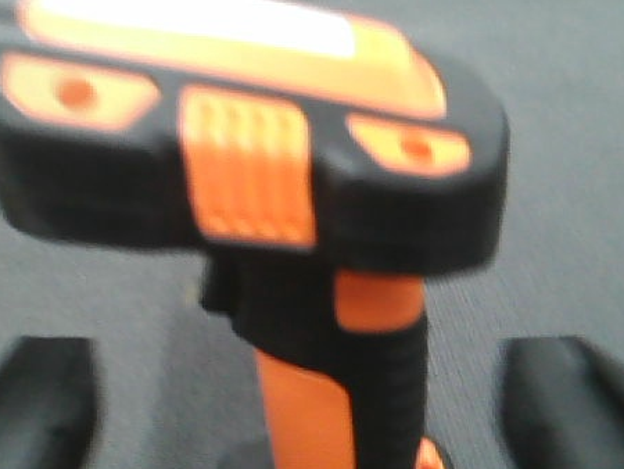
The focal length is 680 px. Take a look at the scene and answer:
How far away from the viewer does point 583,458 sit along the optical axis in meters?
0.086

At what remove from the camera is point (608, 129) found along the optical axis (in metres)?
0.408

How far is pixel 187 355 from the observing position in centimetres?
27.8

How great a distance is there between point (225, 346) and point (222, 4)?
18.5 centimetres

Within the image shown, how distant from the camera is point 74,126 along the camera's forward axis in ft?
0.320

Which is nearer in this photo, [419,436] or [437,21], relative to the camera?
[419,436]

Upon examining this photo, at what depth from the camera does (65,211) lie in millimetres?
104

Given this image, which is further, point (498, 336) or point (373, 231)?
point (498, 336)

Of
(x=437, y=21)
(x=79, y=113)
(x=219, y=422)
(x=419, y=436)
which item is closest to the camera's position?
(x=79, y=113)

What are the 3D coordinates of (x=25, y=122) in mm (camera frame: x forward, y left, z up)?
(96, 41, 16)

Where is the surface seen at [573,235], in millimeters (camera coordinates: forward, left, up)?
(332, -125, 0)

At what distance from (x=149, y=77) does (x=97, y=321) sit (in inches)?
8.37

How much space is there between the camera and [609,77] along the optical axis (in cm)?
46.2

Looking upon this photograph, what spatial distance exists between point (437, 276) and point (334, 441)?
5.6 centimetres

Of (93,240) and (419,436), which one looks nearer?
(93,240)

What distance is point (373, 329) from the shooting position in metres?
0.135

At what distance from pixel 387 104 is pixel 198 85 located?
31mm

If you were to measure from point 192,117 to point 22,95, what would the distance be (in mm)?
24

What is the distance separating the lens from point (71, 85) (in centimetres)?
10.1

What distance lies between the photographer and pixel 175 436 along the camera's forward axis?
0.248m

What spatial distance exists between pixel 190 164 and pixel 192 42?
0.022 meters

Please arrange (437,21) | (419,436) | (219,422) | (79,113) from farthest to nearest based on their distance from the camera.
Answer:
(437,21) → (219,422) → (419,436) → (79,113)

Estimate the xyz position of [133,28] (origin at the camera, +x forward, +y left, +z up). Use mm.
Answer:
(109, 29, 33)
